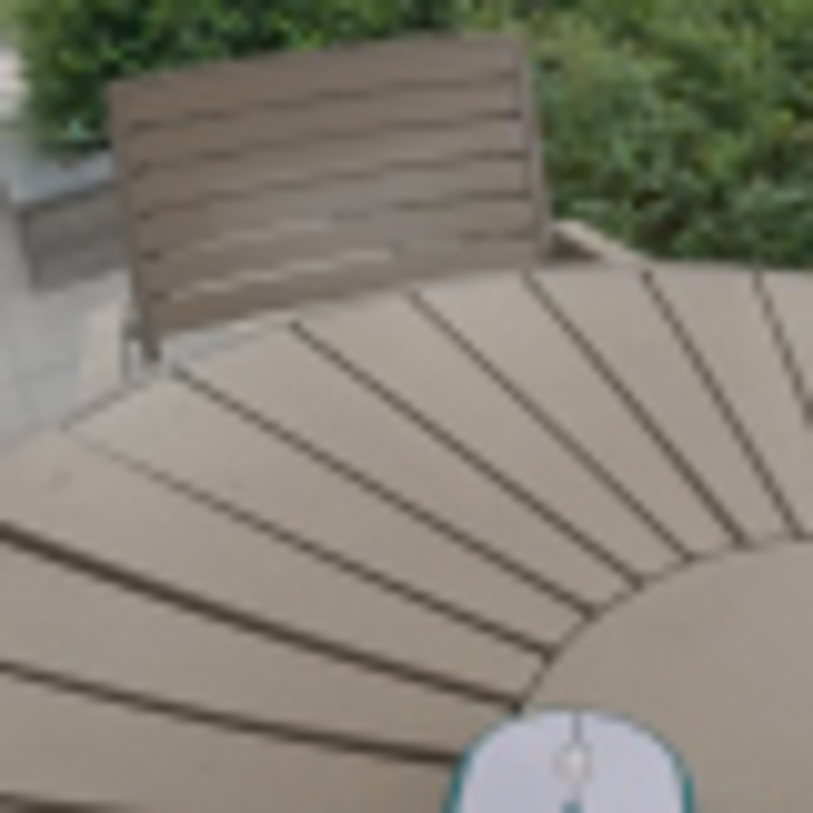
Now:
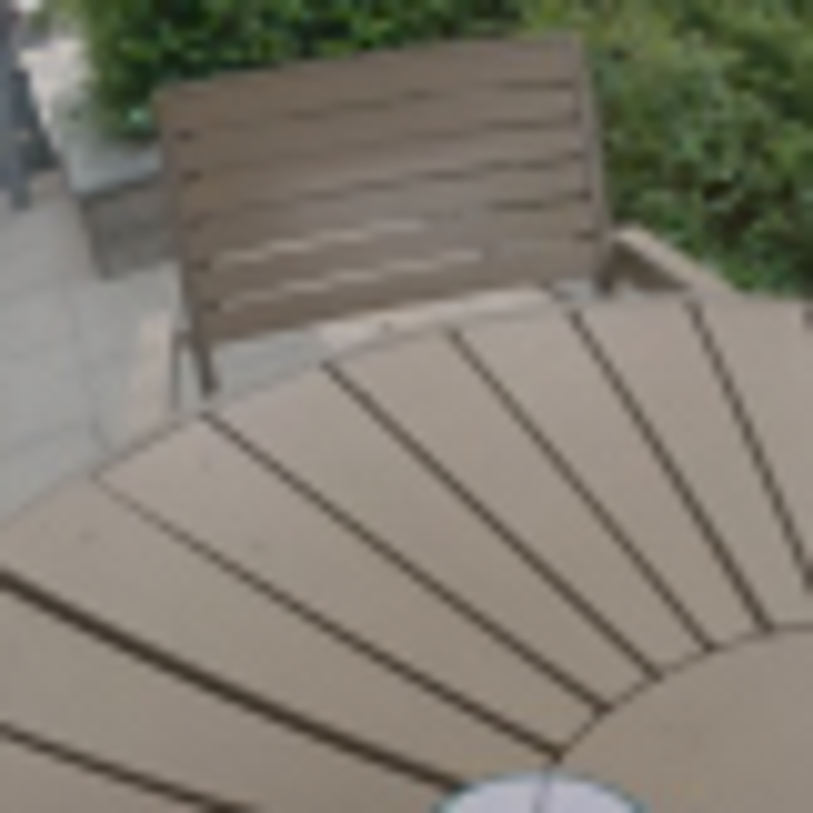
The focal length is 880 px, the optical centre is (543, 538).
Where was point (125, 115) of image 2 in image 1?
[63, 126]
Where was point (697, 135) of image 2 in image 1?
[628, 144]
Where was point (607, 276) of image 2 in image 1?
[549, 261]
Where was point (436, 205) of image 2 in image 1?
[381, 197]
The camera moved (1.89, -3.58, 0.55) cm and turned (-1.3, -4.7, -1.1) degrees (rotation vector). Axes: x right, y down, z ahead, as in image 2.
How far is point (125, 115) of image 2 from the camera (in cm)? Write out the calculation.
Same point in image 1: (63, 126)
Lens distortion: too large to triangulate
Depth ≈ 261.6 cm
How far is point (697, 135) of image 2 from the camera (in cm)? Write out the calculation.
Same point in image 1: (628, 144)
Lens distortion: too large to triangulate
Depth ≈ 202.9 cm
